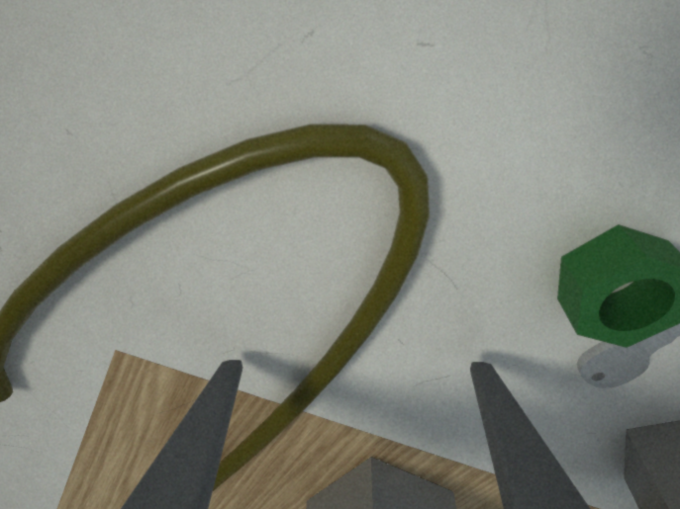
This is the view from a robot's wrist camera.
depth of the nut near 632,301
In millimeters, please.
116
Compute the depth of the key near 632,360 in camera coordinates. In millimeters, please.
132
what is distance of the spot at pixel 595,395 to the camera
In millimeters, please.
148
Camera-wise, the spot at pixel 601,472 or the spot at pixel 447,187, which is closer?
spot at pixel 447,187
Give me the depth of the spot at pixel 523,268. In millimeters, please.
117
Please tell me the depth of the spot at pixel 562,251 as seen from the camera. In millimeters, please.
113
The spot at pixel 542,259: less than 60 mm from camera? Return a boolean.
false
